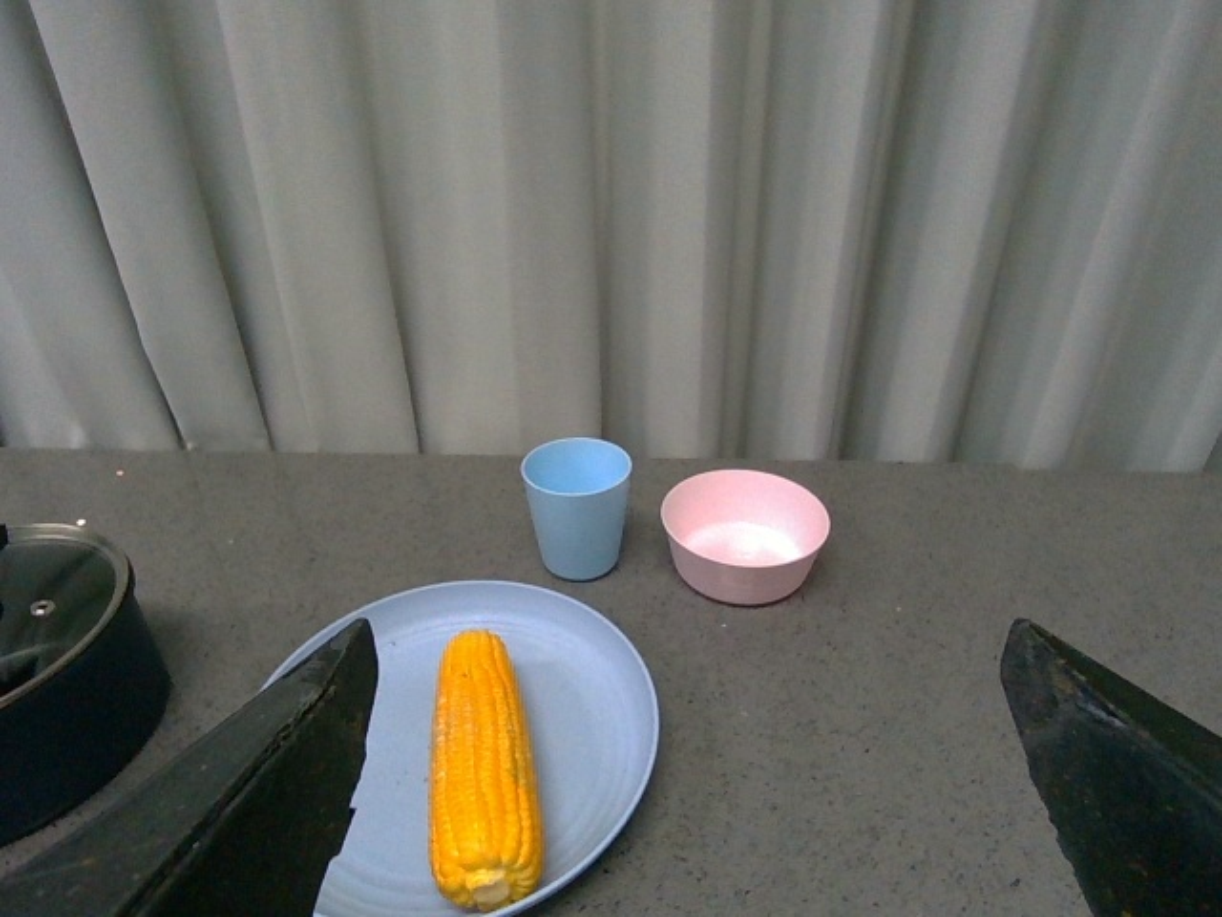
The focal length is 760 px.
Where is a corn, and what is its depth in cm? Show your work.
Location: (485, 820)
Edges: (432, 770), (533, 770)
Span in pixels = 533 - 432 = 101 px
Physical span ~ 4.8 cm
Depth = focal length * physical span / span in pixels = 760 * 4.8 / 101 = 36.1 cm
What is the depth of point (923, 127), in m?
0.593
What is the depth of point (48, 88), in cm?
57.5
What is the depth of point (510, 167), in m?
0.578
